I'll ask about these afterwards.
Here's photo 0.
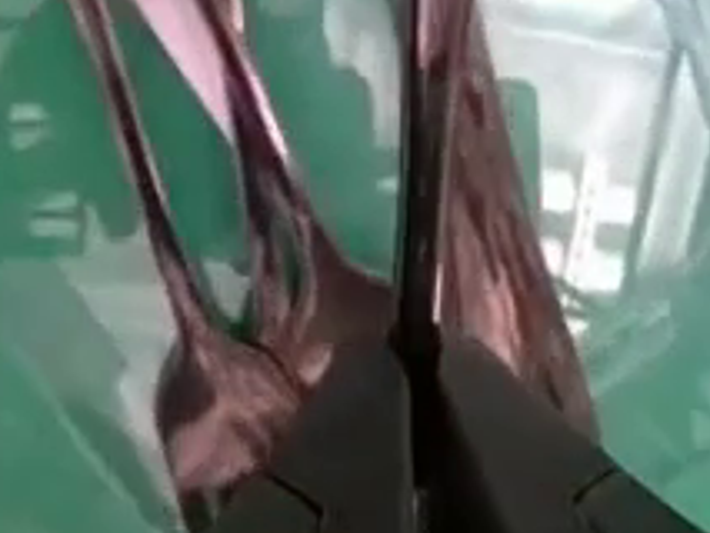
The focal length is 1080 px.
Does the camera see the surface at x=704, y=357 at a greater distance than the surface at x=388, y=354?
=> yes
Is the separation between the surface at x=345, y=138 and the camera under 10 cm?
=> no
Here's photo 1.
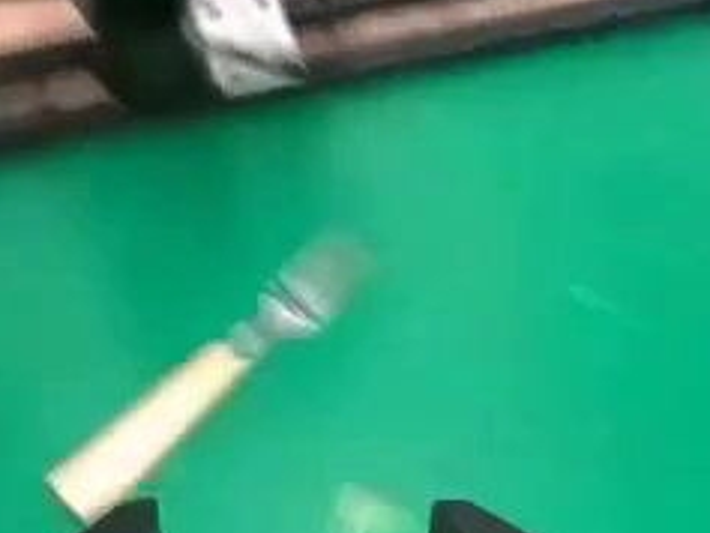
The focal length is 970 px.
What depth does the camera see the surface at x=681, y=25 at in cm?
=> 66.8
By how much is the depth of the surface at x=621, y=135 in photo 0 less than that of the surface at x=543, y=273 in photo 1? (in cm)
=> 34.9
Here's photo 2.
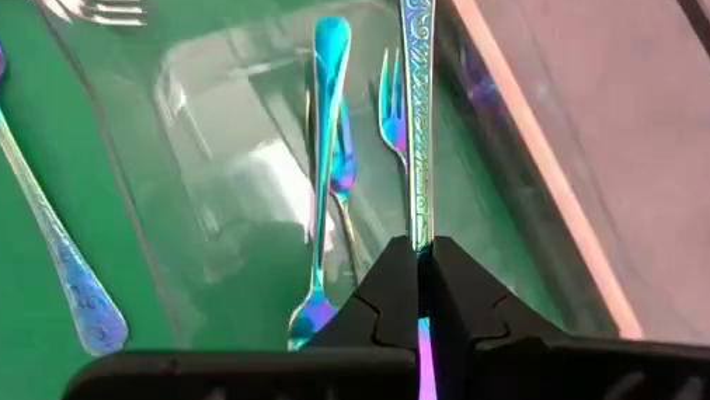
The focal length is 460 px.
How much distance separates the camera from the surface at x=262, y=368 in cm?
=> 3.6
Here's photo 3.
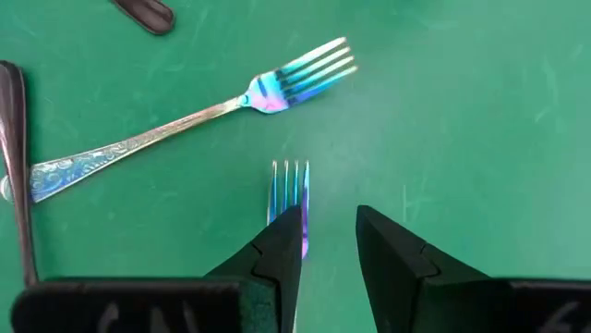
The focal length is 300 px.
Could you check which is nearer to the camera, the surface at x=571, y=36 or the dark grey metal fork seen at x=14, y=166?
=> dark grey metal fork seen at x=14, y=166
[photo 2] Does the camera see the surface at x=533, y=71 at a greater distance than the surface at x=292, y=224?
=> yes
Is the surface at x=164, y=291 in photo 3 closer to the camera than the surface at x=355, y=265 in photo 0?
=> yes
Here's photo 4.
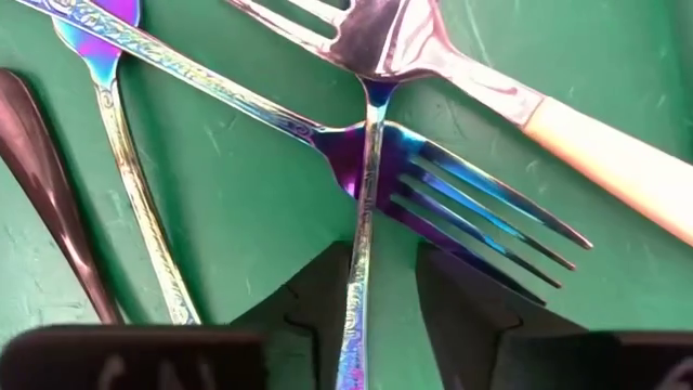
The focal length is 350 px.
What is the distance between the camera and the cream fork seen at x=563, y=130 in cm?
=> 8.7
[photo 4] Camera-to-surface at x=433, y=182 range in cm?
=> 9.5
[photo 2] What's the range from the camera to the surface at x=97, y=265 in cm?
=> 23.2
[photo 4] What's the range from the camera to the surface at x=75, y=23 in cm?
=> 8.8
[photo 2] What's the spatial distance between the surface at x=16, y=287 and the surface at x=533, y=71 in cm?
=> 31.9
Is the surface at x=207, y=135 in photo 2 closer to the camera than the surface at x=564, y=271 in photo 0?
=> no
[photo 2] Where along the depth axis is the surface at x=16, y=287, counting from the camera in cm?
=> 22.3
